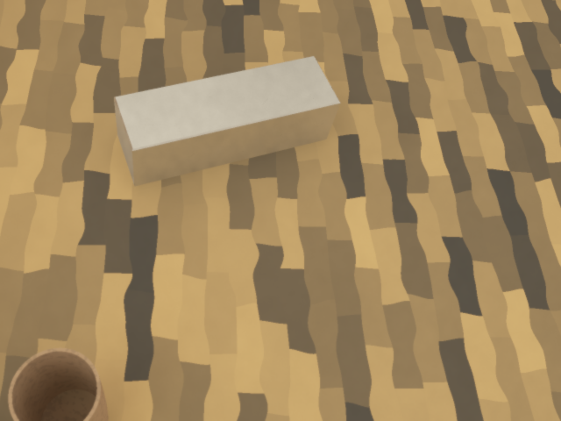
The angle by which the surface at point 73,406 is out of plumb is 90°.
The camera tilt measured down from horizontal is 58°.
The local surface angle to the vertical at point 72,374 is 1°.
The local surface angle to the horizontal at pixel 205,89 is 0°.
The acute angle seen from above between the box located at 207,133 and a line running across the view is 22°.
